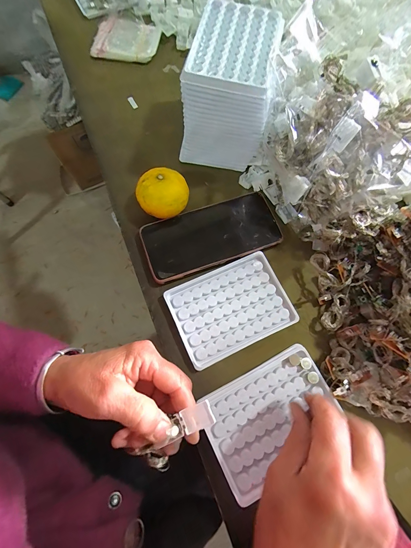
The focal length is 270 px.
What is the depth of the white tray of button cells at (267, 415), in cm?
26.5
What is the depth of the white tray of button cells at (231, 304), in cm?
30.6
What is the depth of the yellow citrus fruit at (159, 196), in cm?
33.0
